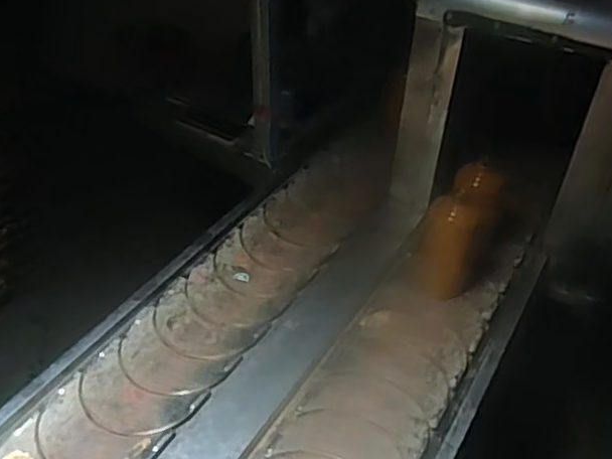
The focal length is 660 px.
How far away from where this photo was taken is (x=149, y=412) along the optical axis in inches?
35.79

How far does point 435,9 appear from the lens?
102.8cm

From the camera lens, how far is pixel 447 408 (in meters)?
0.920

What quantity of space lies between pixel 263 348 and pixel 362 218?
0.358m

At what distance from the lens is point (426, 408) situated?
919 mm

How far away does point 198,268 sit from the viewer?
44.60 inches

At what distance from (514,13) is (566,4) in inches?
3.06

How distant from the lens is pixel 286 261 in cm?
116.2

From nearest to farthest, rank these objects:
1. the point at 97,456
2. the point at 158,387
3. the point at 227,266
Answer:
the point at 97,456, the point at 158,387, the point at 227,266

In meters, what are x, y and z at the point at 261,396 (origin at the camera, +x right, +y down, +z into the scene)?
(-0.062, 0.233, 0.924)

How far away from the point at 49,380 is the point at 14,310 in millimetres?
1071

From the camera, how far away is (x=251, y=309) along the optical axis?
3.538 ft

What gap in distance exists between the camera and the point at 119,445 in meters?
0.865

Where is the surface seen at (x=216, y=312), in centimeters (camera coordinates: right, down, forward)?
(-14.2, 13.4, 106.5)

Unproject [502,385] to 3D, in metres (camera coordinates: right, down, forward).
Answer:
(0.443, 0.350, 1.484)

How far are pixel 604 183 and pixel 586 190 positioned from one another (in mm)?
30

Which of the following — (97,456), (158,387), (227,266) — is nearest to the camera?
(97,456)

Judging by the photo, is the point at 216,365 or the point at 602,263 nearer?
the point at 216,365

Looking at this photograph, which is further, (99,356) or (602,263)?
(602,263)

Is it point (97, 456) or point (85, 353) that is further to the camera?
point (85, 353)

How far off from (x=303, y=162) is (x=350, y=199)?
171 millimetres

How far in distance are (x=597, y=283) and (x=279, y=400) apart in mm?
644

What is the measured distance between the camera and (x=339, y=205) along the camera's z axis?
4.170 ft
